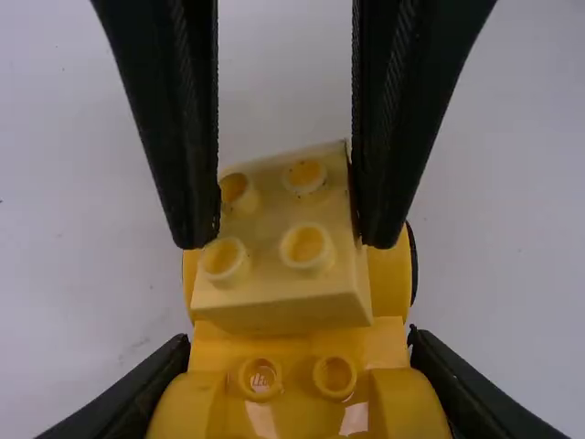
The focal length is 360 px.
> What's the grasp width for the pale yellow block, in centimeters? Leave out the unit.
3.1
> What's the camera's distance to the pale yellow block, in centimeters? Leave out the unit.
6.8
